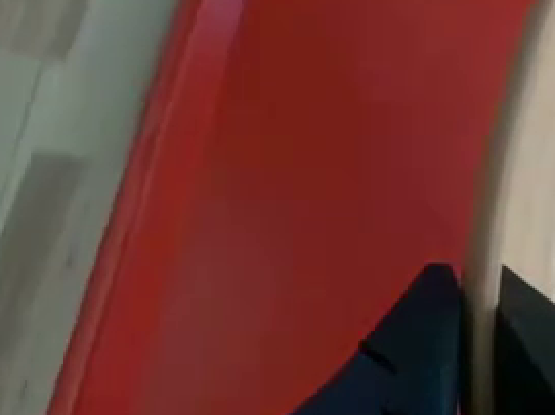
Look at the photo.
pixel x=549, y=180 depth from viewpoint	10.9 cm.
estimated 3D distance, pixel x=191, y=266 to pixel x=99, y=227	3.7 cm.
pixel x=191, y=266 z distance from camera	26.2 cm.
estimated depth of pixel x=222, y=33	29.9 cm.
